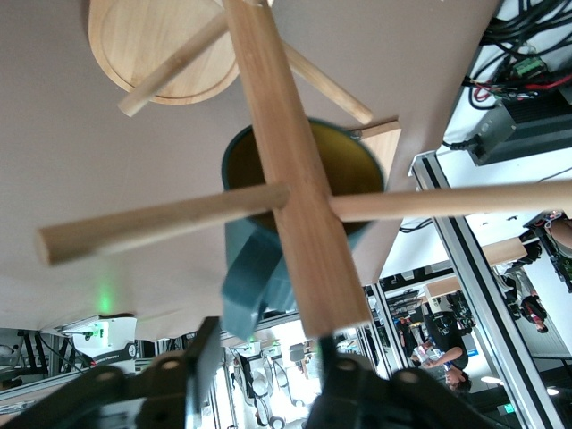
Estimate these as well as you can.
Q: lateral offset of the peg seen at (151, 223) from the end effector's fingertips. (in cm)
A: 2.6 to the left
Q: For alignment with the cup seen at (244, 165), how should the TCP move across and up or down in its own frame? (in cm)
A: 1.2 to the left and 8.7 up
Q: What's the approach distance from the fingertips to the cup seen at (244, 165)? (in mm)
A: 17
